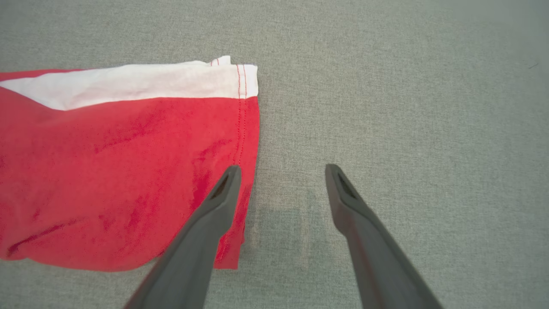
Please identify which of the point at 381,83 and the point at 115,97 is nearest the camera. The point at 115,97.
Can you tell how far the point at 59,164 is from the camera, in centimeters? 15.2 cm.
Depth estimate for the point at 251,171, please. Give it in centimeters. 16.9 cm.
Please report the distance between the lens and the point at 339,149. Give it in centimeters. 19.2 cm.
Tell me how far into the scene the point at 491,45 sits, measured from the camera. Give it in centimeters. 25.7 cm.
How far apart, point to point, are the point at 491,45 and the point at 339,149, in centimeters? 26.7 cm.
